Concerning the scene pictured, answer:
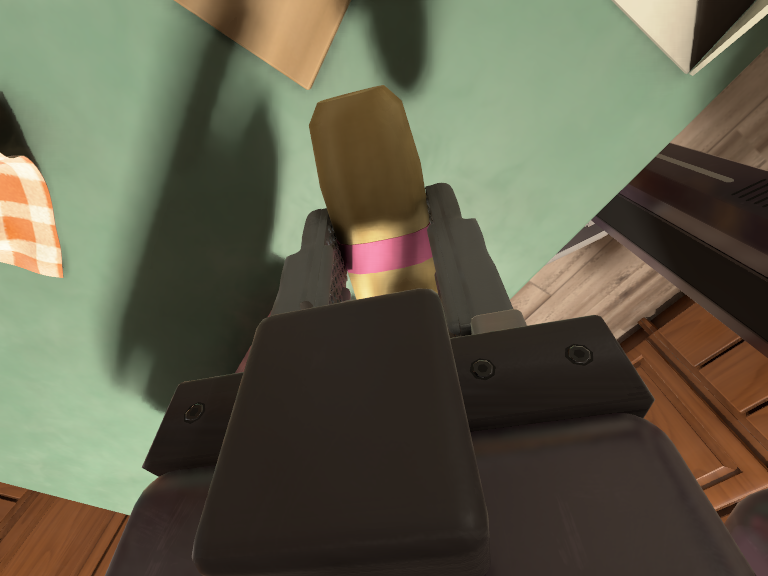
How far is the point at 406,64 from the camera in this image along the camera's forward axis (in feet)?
0.809

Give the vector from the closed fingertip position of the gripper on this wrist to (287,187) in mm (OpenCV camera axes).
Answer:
(-80, -55, 138)

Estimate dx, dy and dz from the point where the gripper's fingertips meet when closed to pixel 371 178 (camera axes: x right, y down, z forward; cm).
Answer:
(-0.4, -1.1, -2.9)

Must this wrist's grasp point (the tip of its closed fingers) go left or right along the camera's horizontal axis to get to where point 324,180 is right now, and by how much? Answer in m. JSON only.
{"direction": "left", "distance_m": 0.022}

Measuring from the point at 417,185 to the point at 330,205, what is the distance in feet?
0.112

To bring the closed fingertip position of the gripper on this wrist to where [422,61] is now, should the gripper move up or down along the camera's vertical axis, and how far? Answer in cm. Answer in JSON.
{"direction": "up", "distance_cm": 12.9}

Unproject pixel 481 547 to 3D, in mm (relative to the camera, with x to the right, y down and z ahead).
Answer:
(9, 25, 34)

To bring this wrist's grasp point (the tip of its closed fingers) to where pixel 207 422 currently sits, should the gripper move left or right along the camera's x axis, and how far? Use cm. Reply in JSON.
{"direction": "left", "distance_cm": 3.6}

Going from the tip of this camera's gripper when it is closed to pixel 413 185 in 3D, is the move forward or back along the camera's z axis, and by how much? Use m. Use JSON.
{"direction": "back", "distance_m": 0.025}

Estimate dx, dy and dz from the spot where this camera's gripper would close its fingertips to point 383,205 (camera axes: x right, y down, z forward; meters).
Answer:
(0.000, -0.003, -0.024)

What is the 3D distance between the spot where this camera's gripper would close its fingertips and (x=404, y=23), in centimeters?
16.7

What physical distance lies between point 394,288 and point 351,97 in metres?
0.074

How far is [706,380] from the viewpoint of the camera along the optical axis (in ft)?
3.738

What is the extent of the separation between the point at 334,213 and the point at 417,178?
3.4 cm

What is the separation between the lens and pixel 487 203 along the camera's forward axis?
0.300 meters

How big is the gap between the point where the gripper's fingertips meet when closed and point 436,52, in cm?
16.4

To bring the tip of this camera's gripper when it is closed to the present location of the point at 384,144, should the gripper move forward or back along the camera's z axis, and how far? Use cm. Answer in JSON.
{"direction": "back", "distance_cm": 3.4}

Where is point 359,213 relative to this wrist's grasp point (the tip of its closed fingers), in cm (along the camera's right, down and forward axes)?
(-0.9, 0.0, -2.2)

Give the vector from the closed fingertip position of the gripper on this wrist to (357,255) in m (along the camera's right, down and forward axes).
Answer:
(-0.011, 0.015, -0.011)

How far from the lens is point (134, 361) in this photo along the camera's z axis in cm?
40.3
